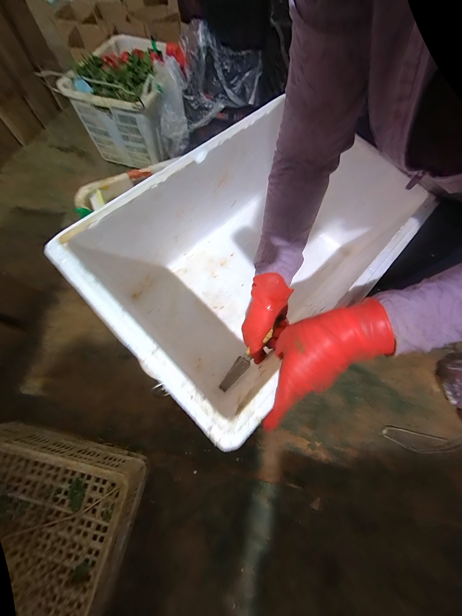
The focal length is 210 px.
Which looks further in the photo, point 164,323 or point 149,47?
point 149,47

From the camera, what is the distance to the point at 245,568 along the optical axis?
64.0cm

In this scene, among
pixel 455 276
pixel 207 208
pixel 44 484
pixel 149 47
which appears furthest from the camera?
pixel 149 47

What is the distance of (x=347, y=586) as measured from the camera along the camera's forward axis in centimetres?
63.0

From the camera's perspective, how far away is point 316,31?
0.16m

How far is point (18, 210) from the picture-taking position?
1.07m

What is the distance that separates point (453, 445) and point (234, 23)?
7.476ft

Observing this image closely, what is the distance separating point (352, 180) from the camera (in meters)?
0.41

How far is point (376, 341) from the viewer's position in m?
0.21

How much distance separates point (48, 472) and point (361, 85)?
38.89 inches

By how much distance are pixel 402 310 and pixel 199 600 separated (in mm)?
983

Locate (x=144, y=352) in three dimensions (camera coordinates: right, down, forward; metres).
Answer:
(-0.101, 0.052, 0.241)

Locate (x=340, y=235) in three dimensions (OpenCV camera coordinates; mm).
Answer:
(280, -184, 527)

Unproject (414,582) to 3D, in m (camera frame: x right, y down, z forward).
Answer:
(0.555, 0.828, 0.622)

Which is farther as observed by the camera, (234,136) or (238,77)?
(238,77)

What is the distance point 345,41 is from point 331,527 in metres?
1.09

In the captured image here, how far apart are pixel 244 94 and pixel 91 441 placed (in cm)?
191.8

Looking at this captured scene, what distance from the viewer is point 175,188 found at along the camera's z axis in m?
0.34

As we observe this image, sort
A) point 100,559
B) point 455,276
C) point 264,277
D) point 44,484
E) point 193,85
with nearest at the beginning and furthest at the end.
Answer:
point 455,276
point 264,277
point 100,559
point 44,484
point 193,85

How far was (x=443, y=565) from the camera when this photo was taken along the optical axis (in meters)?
0.64

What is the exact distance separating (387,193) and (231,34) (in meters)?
1.59

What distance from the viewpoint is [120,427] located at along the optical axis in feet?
2.45

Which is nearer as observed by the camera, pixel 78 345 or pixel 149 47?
pixel 78 345
